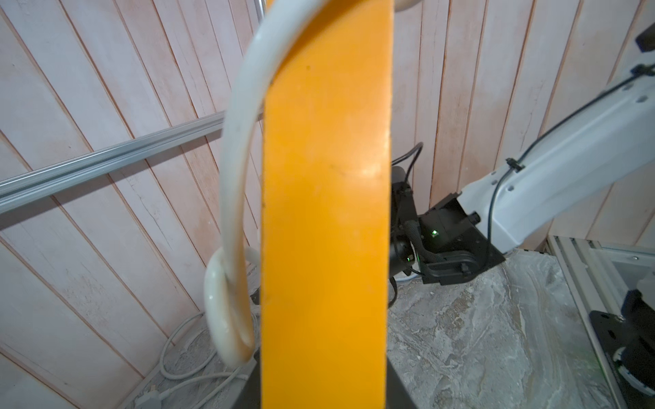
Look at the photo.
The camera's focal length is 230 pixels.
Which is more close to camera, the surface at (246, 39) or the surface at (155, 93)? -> The surface at (155, 93).
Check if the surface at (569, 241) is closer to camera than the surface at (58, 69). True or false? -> False.
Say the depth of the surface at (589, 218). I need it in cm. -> About 52.5 cm.
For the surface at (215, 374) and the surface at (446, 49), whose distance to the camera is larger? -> The surface at (446, 49).
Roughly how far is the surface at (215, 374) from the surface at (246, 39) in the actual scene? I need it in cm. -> About 72.3 cm.
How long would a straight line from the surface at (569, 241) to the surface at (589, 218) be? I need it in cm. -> About 6.2 cm.
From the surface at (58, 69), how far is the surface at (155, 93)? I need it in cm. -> About 12.6 cm.
